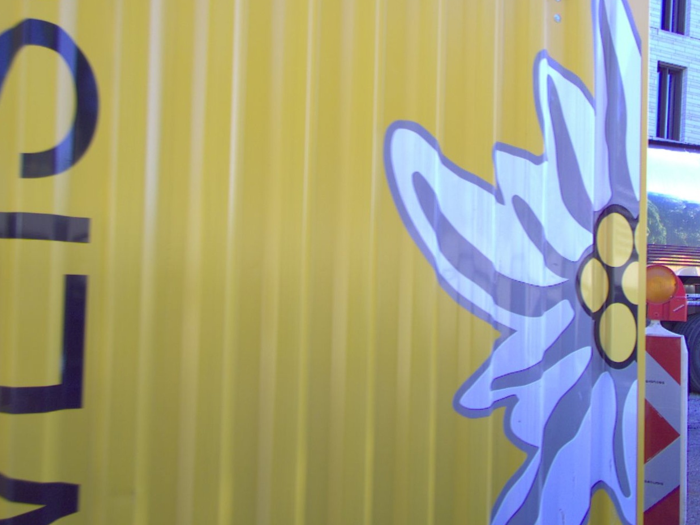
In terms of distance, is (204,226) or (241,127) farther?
(241,127)

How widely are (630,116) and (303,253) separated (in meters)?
1.45

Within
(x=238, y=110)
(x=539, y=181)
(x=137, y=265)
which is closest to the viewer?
(x=137, y=265)

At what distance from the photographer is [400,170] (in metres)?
1.67

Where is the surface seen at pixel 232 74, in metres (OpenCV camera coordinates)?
(-0.30, -0.47, 1.45)

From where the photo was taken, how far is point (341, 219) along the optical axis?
5.82 feet

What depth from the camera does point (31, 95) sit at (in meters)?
1.27

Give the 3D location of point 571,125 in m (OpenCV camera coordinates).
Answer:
(0.83, -0.49, 2.06)

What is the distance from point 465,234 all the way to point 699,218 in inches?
294

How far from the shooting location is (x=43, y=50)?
1286 millimetres

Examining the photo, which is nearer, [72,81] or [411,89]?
[72,81]

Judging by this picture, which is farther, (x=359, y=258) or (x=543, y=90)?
(x=543, y=90)

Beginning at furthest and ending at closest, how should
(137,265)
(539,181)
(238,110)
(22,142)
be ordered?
(539,181), (238,110), (22,142), (137,265)

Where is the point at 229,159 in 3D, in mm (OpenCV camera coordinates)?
(-319, -261, 1486)

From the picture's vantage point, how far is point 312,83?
62.0 inches

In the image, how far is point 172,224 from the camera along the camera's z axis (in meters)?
1.41

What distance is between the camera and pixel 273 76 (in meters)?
1.49

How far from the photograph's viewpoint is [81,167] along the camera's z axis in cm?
133

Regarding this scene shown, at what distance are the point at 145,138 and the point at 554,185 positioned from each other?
1.42 meters

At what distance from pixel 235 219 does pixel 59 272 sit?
49cm

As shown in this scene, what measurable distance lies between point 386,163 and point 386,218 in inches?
9.2

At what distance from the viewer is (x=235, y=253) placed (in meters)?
1.46

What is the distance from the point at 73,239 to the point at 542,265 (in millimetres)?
1544
